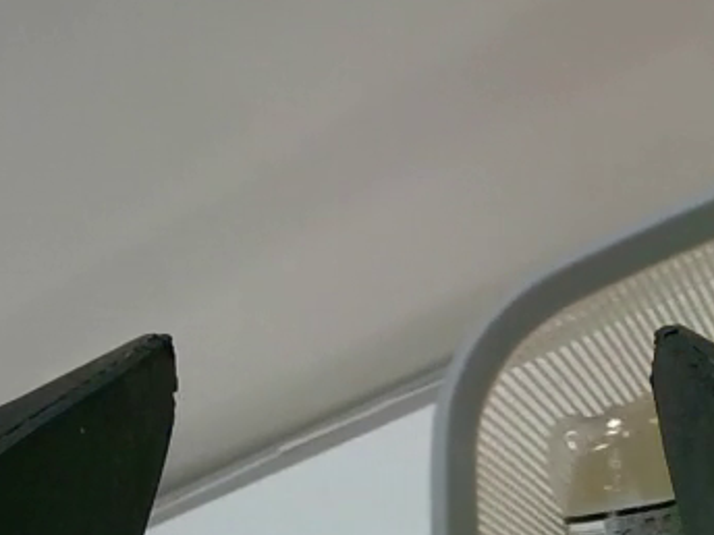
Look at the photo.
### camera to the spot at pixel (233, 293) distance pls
756 millimetres

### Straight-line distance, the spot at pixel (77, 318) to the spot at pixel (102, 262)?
77 millimetres

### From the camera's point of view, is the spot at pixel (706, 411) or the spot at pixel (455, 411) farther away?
the spot at pixel (455, 411)

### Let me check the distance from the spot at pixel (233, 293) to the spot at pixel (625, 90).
383 millimetres

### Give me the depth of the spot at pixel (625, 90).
611 millimetres

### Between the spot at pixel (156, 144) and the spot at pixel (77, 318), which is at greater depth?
the spot at pixel (77, 318)

